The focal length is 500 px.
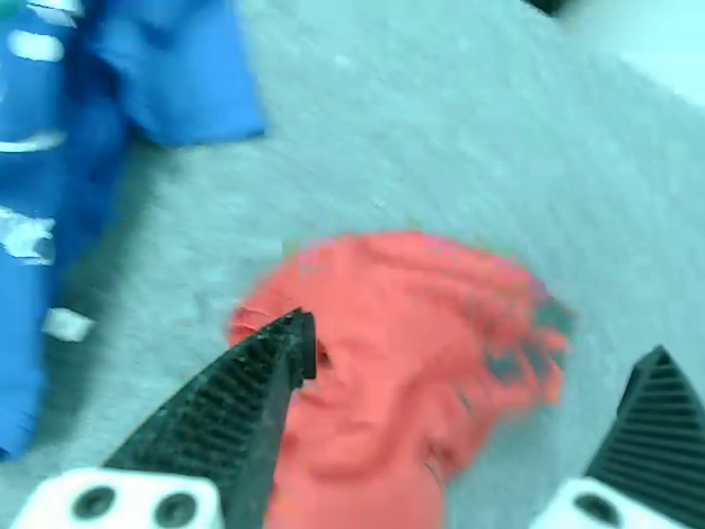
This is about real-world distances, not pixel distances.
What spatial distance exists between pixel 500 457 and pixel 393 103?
239 mm

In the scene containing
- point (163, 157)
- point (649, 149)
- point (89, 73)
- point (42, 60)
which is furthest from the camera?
point (649, 149)

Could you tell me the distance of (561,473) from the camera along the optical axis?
1.071 ft

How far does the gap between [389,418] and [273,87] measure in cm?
21.0

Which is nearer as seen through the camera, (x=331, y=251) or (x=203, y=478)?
(x=203, y=478)

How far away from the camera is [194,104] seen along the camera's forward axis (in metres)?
0.300

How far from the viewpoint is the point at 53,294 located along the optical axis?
0.828 feet

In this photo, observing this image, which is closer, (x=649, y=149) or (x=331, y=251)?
(x=331, y=251)

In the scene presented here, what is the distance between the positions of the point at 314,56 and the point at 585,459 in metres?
0.318

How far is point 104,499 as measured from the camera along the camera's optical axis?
0.074 metres

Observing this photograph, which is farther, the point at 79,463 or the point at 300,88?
the point at 300,88

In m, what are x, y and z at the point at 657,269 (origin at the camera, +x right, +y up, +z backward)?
(0.225, -0.009, -0.365)

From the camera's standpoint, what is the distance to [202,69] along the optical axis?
0.304 metres

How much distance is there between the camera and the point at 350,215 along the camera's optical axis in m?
0.317

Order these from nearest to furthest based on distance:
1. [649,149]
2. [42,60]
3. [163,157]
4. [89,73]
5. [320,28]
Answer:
[42,60] → [89,73] → [163,157] → [320,28] → [649,149]

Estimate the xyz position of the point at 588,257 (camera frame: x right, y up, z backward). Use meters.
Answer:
(0.170, 0.000, -0.353)

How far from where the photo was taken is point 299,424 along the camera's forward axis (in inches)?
10.33

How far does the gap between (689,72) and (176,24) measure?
0.710 m

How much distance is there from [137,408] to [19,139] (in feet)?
0.477

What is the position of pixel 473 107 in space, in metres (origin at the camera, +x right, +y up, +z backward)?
(0.087, 0.104, -0.347)

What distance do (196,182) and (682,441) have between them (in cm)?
26.6

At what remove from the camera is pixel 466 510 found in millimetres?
307

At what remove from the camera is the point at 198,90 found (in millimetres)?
301
